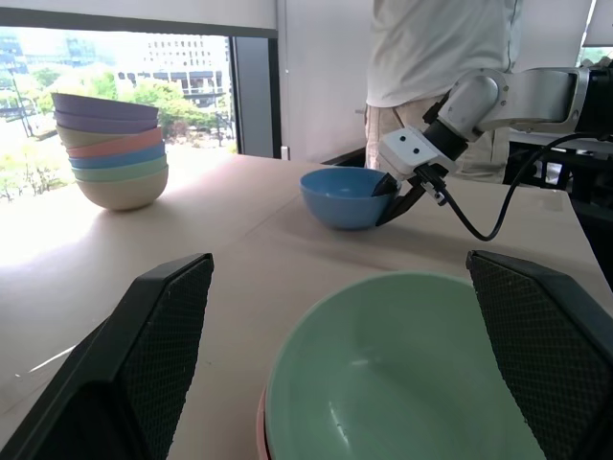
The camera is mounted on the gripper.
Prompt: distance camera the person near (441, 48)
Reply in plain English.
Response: The distance from the camera to the person near (441, 48) is 89.8 cm.

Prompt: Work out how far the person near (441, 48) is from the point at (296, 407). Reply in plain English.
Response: Straight-line distance, the person near (441, 48) to the point at (296, 407): 94.4 cm.

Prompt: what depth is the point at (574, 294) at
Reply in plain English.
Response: The image puts the point at (574, 294) at a depth of 7.0 cm.

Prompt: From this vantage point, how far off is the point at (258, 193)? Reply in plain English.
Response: Looking through the camera, the point at (258, 193) is about 60.2 cm away.

